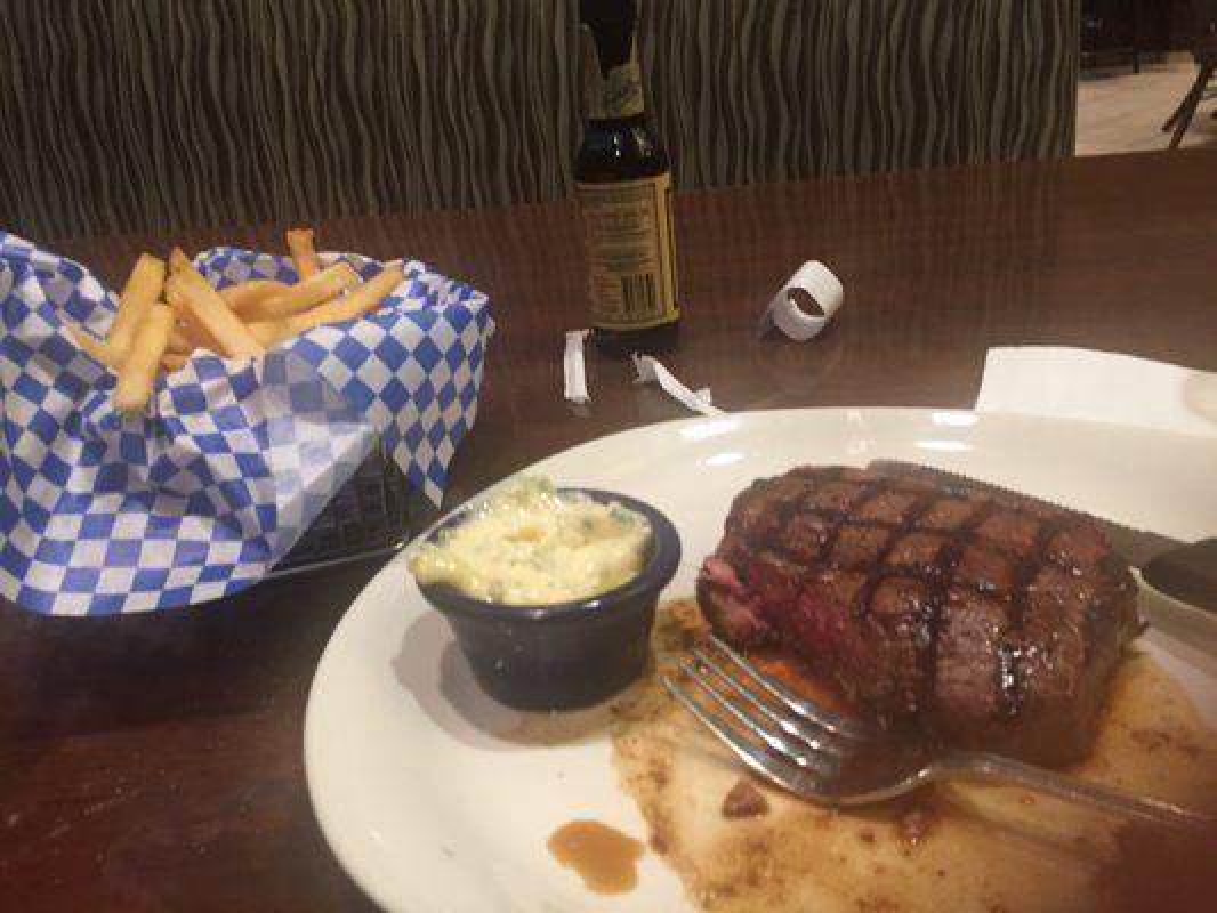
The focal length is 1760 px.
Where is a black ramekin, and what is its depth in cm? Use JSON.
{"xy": [562, 628], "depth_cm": 47.5}
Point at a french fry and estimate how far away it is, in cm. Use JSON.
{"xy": [304, 293], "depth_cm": 59.9}
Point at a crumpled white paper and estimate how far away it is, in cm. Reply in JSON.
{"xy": [800, 316], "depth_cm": 70.2}
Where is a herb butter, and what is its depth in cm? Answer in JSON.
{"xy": [535, 546], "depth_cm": 49.8}
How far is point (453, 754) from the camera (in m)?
0.468
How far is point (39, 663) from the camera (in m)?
0.514
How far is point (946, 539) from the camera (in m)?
0.496
